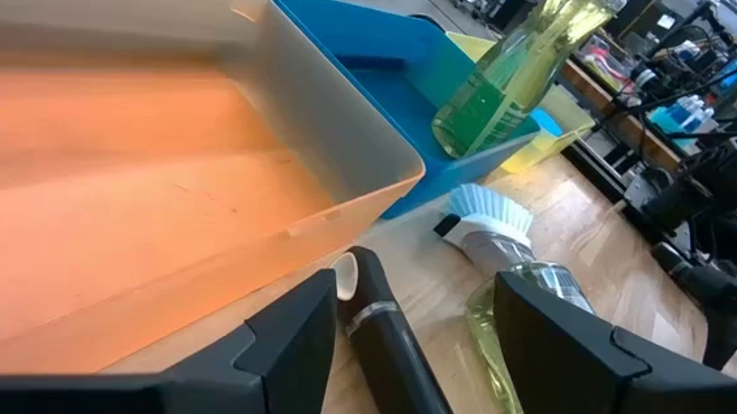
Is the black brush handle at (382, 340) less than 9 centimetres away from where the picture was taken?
No.
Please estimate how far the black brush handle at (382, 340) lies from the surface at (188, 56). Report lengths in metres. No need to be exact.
About 0.24 metres.
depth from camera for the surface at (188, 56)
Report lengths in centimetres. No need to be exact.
About 31 centimetres.
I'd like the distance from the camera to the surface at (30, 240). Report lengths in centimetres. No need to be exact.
About 18 centimetres.
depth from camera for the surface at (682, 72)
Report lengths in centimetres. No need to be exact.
About 161 centimetres.
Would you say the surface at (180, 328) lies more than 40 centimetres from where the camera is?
No.
